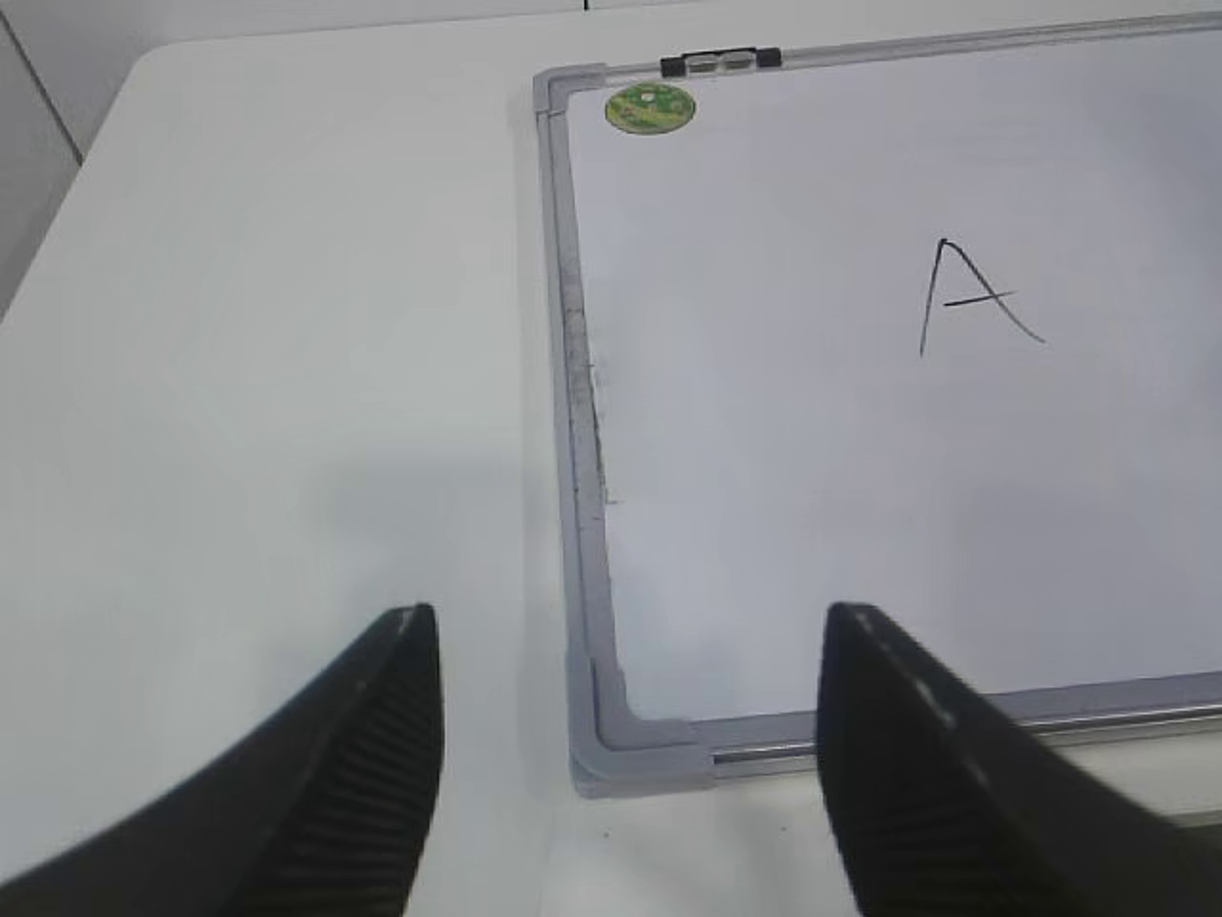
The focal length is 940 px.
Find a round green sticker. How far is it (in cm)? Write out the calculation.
Pixel: (646, 106)
Opposite edges: (606, 108), (695, 108)
Size in pixels = 695 - 606 = 89 px
Physical size: about 5.4 cm
Distance from the camera = focal length * physical size / size in pixels = 940 * 5.4 / 89 = 57.0 cm
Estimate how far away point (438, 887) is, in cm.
29.7
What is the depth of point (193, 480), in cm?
40.9
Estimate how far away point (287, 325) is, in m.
0.470
